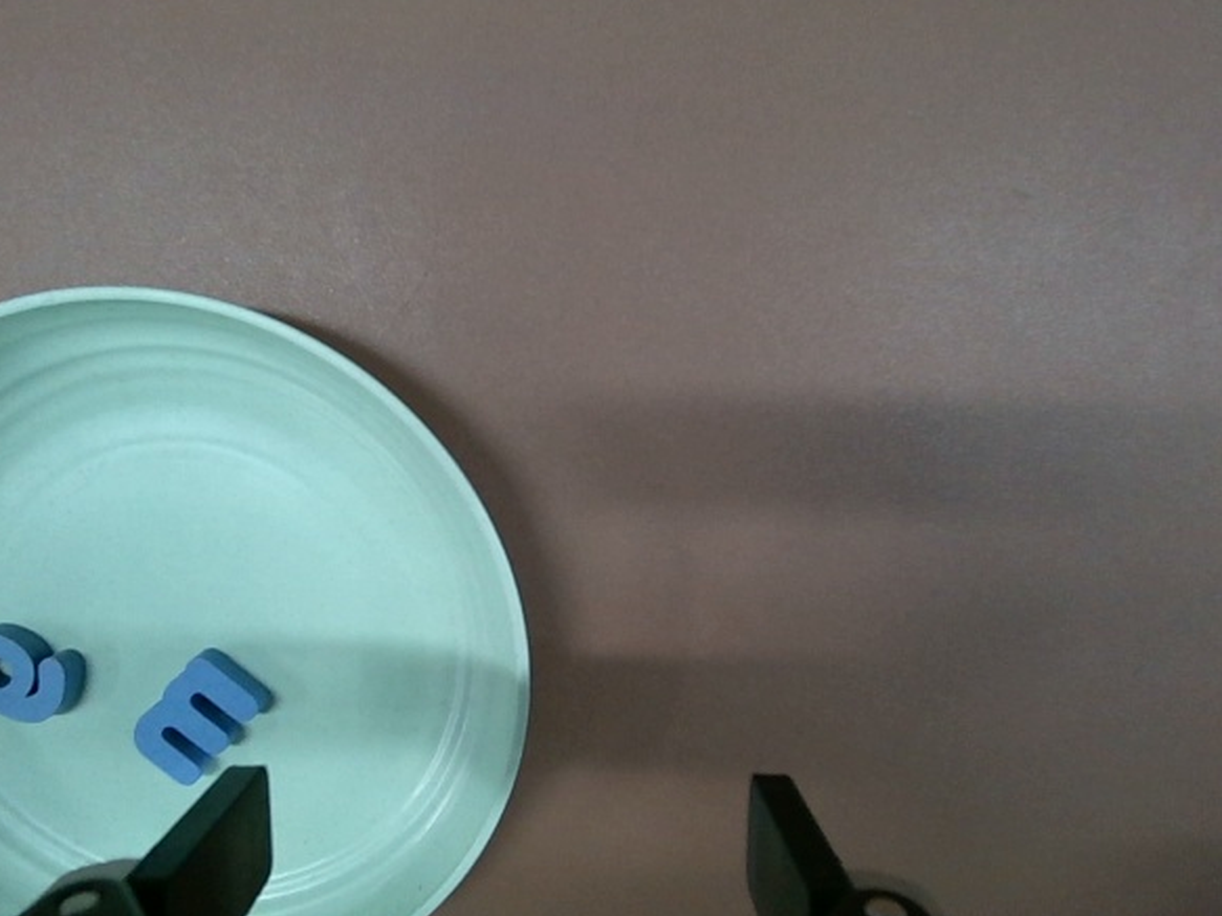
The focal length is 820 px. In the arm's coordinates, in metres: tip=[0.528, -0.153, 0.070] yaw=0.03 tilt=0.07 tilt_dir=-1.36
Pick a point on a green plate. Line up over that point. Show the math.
Green plate: pixel (420, 516)
Going straight down, the gripper lands at: (520, 712)
Gap right in the picture ≈ -0.028 m
Gap up in the picture ≈ 0.050 m
Picture right, in the arm's axes = (cos(yaw), sin(yaw)) = (cos(0.03), sin(0.03)) = (1.000, 0.030)
Picture up, in the arm's axes = (-sin(yaw), cos(yaw)) = (-0.030, 1.000)
Move = gap right · picture right + gap up · picture up = -0.028 · (1.000, 0.030) + 0.050 · (-0.030, 1.000) = (-0.030, 0.049) m
New position = tip + move = (0.528, -0.153) + (-0.030, 0.049) = (0.498, -0.104) m
Length of the move = √((-0.030)² + 0.049²) = 0.057 m
Lined up to begin with (within 0.02 m)? 0.057 ≥ 0.02, so no
